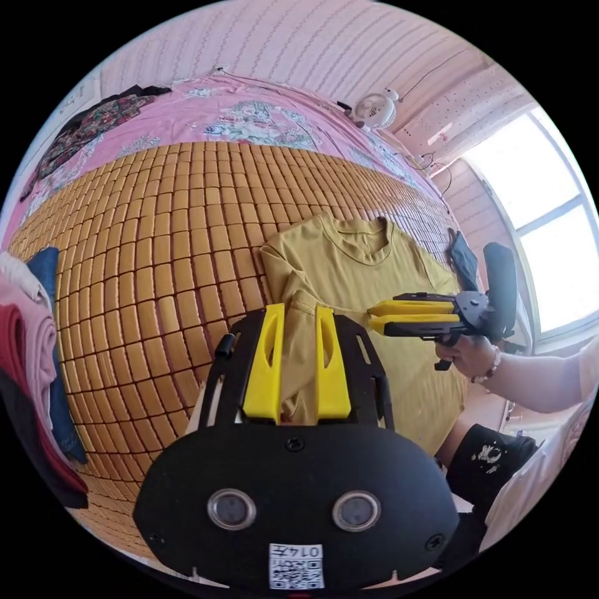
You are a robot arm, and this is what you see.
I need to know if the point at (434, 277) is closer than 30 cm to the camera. No.
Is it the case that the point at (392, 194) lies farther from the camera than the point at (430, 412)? Yes.
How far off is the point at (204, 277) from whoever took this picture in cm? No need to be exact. The depth is 17 cm.
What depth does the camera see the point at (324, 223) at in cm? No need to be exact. Close to 24 cm.
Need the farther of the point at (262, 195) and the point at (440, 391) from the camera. The point at (440, 391) is further.
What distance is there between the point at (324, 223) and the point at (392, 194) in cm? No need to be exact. About 35 cm apart.
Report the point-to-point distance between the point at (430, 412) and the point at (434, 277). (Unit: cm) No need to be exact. About 33 cm.
